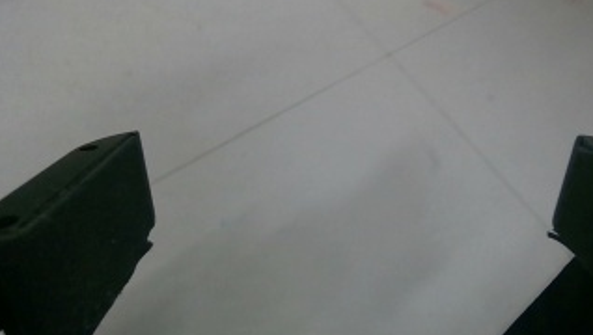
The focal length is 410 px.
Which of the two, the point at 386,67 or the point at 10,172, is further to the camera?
the point at 386,67

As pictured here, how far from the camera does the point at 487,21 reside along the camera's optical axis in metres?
0.19

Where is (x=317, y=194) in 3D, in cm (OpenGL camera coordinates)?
(0.8, -0.9, -14.1)

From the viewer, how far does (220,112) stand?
15.1 cm

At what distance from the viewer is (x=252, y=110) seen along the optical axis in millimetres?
153

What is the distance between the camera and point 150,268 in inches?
4.86

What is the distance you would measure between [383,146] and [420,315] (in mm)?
63

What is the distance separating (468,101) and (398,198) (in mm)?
59

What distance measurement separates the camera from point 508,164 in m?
0.16

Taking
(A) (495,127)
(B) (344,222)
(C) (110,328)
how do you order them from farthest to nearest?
(A) (495,127), (B) (344,222), (C) (110,328)

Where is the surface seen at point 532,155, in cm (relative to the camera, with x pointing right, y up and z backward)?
(9.8, 0.5, -16.0)

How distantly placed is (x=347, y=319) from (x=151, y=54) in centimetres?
11.9

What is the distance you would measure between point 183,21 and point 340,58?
0.06m

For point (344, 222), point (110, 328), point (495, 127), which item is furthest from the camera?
point (495, 127)

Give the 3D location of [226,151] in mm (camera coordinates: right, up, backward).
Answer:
(-24, 5, -144)

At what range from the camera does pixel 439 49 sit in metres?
0.18

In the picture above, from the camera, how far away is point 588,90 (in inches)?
7.16

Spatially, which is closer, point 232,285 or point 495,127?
point 232,285

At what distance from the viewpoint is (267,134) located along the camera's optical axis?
149mm

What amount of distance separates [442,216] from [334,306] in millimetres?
52

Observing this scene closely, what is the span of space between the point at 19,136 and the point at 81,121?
1.8cm

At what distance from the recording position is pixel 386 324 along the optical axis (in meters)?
0.12

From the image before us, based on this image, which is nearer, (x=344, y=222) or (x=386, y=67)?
(x=344, y=222)
